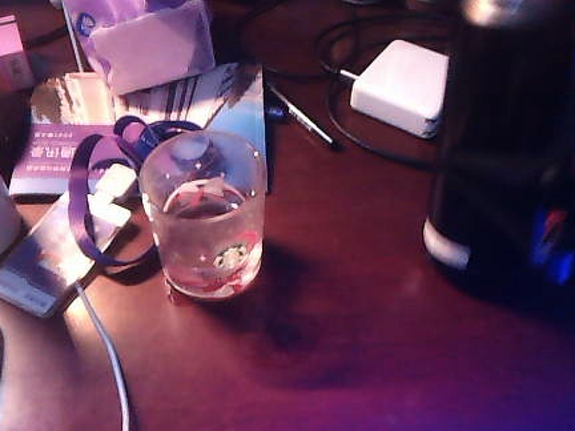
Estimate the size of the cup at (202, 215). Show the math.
Actual size ≈ 11.2 cm
Edge pixels: (202, 131), (202, 298)
Apparent size = 298 - 131 = 167 px
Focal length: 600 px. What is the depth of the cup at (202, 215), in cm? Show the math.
Distance = focal length × actual size / apparent size = 600 × 11.2 / 167 = 40.2 cm
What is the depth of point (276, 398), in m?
0.38
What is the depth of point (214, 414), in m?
0.38
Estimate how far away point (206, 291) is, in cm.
41.4
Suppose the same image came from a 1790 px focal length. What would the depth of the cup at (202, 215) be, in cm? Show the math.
Distance = focal length × actual size / apparent size = 1790 × 11.2 / 167 = 120.0 cm
